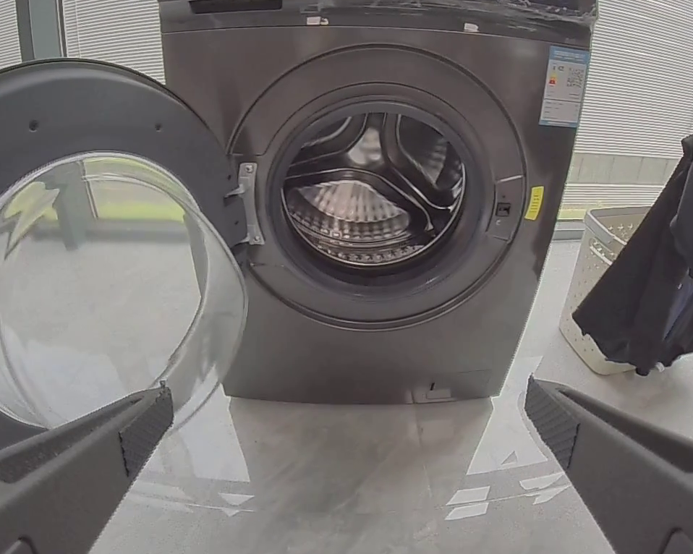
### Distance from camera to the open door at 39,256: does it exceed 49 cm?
no

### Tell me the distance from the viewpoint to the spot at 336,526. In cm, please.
approximately 58.9 cm

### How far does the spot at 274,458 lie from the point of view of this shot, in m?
approximately 0.690 m

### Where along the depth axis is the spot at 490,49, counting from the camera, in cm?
approximately 39.6 cm

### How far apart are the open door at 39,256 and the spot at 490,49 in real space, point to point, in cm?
approximately 53.6 cm

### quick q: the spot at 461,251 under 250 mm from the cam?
no

